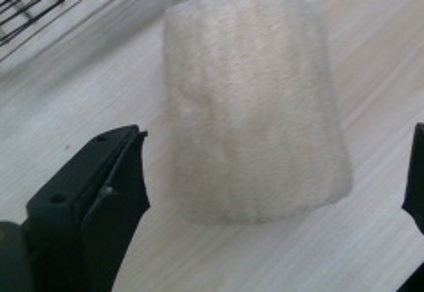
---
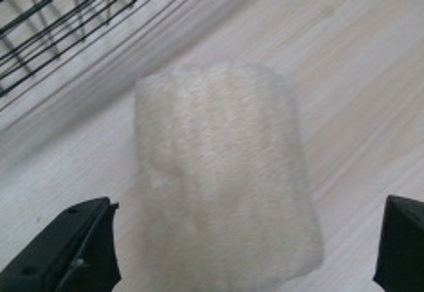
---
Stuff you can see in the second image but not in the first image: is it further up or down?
Up

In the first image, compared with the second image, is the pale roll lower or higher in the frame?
Higher

